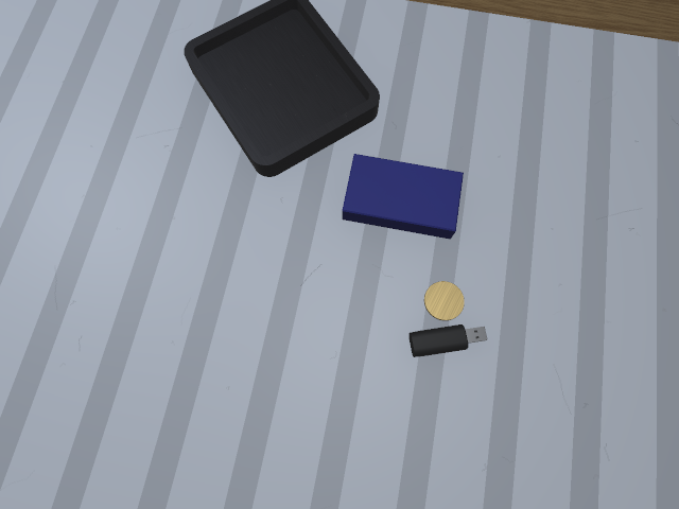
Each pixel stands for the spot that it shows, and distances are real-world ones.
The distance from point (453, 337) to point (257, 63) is 9 inches.
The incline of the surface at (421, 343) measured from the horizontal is 1°.
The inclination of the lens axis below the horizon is 73°.
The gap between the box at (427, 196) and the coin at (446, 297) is 1 inch.
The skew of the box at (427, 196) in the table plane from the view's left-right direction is 11°.
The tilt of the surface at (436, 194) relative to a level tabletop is 0°.
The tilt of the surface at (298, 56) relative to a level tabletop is 0°.
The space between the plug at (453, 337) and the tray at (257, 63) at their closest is 5 inches.
